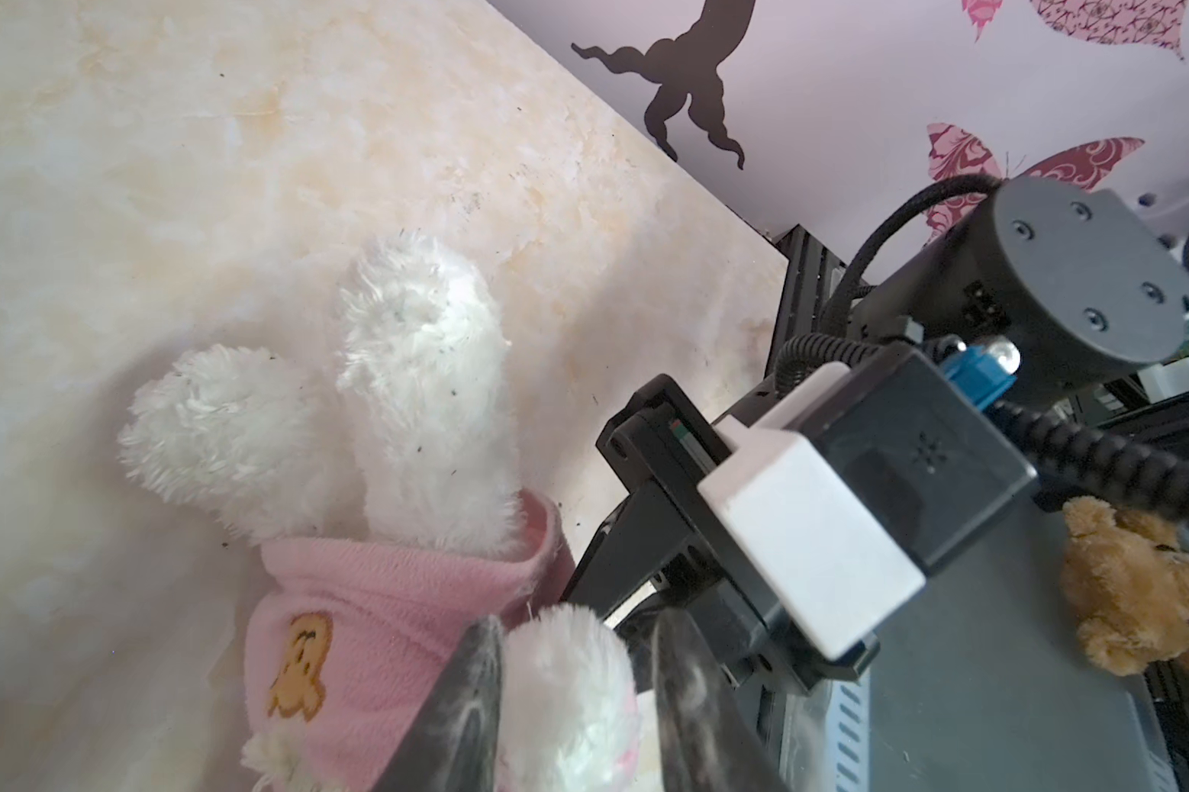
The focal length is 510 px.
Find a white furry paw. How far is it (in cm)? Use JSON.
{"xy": [426, 346], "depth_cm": 16.6}
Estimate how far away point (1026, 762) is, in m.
0.391
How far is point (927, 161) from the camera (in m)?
0.558
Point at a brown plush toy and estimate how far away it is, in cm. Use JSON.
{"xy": [1158, 606], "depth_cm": 45.6}
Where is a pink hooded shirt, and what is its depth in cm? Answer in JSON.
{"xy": [360, 626], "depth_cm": 16.2}
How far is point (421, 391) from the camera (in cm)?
16.6
